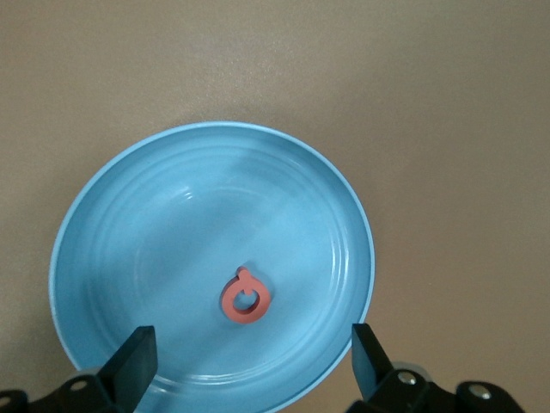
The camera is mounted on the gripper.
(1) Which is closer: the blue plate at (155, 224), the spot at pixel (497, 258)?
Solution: Going with the blue plate at (155, 224).
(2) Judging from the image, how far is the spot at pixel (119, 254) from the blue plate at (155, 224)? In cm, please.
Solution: Straight line: 3cm.
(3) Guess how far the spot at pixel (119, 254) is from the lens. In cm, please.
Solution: 21cm from the camera.
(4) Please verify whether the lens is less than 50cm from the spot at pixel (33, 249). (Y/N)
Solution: Y
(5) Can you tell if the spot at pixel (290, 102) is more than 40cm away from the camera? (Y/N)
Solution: N
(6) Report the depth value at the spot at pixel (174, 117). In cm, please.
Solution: Approximately 21cm.
